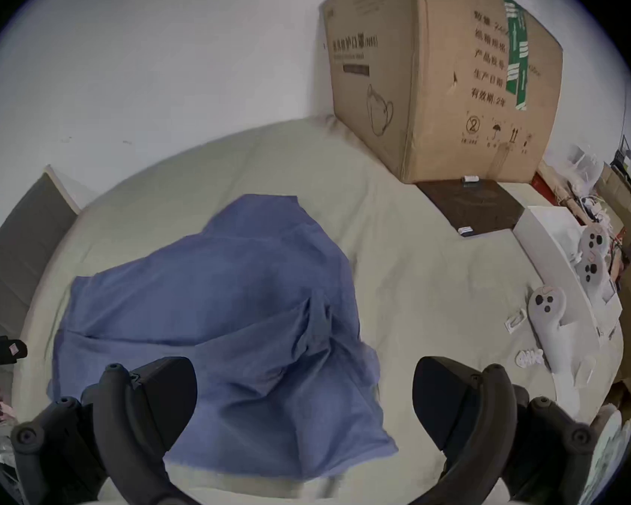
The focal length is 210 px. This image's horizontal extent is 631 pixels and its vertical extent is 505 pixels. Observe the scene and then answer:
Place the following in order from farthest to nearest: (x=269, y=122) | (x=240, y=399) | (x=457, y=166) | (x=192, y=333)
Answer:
1. (x=269, y=122)
2. (x=457, y=166)
3. (x=192, y=333)
4. (x=240, y=399)

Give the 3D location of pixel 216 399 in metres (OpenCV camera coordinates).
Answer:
(-0.105, 0.158, 0.176)

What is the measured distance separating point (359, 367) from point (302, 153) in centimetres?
50.3

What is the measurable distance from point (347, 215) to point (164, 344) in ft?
1.102

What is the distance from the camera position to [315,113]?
2.559ft

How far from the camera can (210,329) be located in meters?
0.233

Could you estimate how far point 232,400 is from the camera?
179 mm

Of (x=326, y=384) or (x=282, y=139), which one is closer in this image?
(x=326, y=384)

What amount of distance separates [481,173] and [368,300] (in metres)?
0.449

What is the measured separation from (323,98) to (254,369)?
3.084 feet

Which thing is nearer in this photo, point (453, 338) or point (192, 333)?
point (453, 338)

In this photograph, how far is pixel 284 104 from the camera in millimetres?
728

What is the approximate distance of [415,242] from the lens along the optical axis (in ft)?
0.981

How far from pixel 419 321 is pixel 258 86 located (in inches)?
35.79

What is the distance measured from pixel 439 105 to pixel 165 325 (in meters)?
0.566

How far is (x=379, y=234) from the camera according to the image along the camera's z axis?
314 mm

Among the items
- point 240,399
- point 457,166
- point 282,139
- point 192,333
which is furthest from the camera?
point 282,139

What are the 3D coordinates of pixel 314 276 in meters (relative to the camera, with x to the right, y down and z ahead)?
(-0.001, 0.031, 0.268)

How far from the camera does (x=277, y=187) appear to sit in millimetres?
421

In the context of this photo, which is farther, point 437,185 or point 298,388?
point 437,185

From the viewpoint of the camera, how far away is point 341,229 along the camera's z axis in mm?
325

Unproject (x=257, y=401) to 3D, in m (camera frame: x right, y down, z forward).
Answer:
(-0.059, 0.157, 0.182)

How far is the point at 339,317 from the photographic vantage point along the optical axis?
22.9cm
